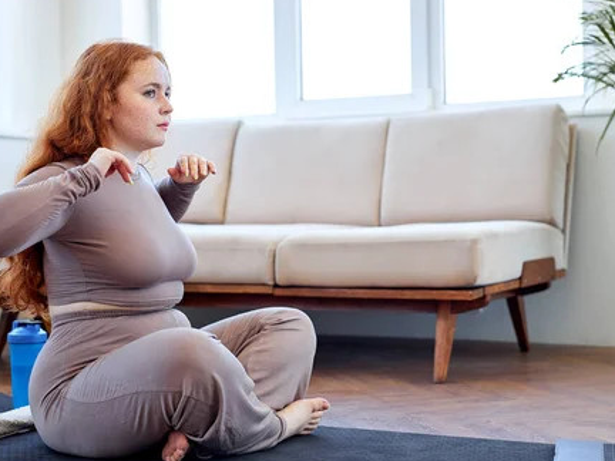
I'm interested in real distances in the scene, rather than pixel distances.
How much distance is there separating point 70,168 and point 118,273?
0.23 m

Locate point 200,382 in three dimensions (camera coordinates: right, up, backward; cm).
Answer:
(-21, -30, -210)

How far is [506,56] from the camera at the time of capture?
14.5 feet

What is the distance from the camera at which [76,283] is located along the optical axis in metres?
2.26

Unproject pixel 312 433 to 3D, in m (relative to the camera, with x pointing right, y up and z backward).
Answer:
(0.01, -0.48, -2.50)

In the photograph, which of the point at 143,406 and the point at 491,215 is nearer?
the point at 143,406

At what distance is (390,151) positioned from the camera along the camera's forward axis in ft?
13.8

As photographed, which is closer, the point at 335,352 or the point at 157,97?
the point at 157,97

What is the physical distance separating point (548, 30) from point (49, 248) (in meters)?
2.68

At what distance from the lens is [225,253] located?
3.61 m

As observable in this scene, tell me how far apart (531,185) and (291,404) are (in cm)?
182

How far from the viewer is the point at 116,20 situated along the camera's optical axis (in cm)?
503

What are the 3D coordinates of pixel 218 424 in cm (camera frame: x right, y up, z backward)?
(-18, -39, -215)

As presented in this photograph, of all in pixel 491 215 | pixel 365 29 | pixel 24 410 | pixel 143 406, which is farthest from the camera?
pixel 365 29

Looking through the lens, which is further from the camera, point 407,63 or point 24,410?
point 407,63

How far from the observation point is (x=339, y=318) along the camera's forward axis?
4.56 metres

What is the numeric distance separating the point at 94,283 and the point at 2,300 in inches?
63.1

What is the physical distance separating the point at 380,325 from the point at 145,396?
2465mm

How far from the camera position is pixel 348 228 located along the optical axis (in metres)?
3.73

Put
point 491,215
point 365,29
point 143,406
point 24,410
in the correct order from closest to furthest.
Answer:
point 143,406 < point 24,410 < point 491,215 < point 365,29

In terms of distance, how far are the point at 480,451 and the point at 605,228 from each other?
2.04 meters

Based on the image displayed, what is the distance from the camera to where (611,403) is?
2866mm

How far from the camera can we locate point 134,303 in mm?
2259
